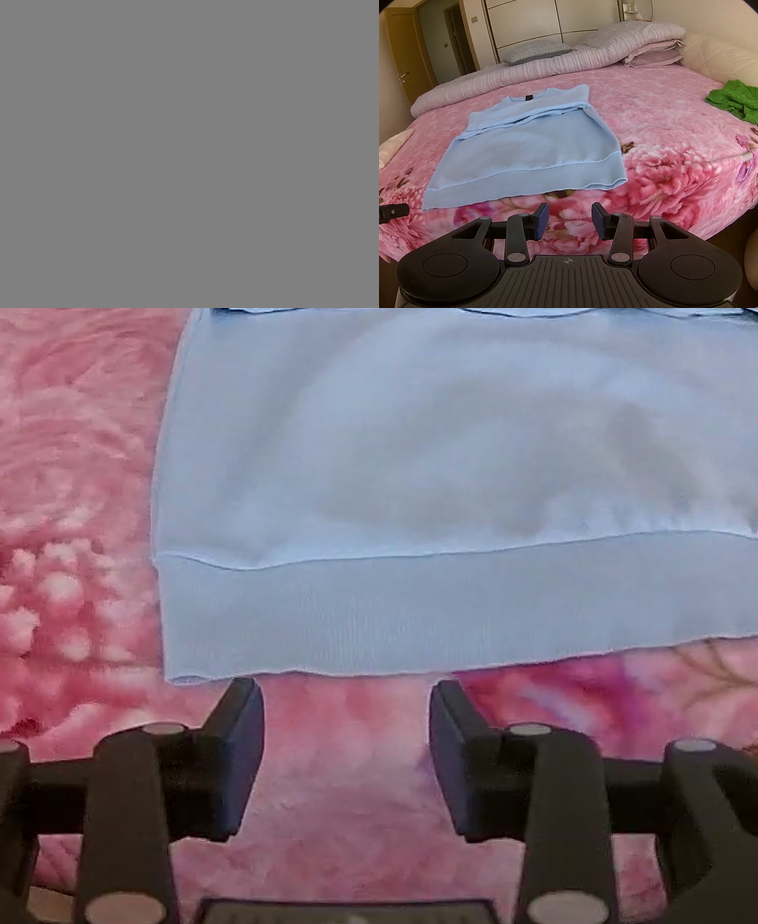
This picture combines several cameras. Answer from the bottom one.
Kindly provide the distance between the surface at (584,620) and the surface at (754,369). about 10 in
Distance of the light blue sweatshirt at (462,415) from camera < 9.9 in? no
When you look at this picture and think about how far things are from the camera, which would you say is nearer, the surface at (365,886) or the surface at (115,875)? the surface at (115,875)
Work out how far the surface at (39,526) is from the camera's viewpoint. about 12 in
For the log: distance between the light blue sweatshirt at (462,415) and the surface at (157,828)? about 13 in
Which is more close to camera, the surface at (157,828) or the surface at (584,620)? the surface at (157,828)
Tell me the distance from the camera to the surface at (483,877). about 10 in
